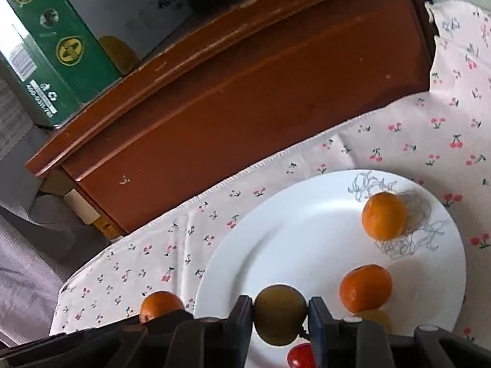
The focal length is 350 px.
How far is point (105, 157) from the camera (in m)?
0.357
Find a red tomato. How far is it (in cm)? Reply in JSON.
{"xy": [301, 361], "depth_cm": 19.6}
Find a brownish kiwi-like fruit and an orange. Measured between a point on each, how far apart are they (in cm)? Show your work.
Brownish kiwi-like fruit: at (278, 305), depth ≈ 13.6 cm
Orange: at (385, 213), depth ≈ 22.5 cm
Gap in the image plane ≈ 8.1 cm
Depth gap = 22.5 - 13.6 = 8.9 cm
Distance = sqrt(gap in the image plane^2 + depth gap^2) = sqrt(8.1^2 + 8.9^2) = 12.0 cm
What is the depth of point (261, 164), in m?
0.382
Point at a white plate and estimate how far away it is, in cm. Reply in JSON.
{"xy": [304, 238], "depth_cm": 28.2}
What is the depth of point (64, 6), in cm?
23.0
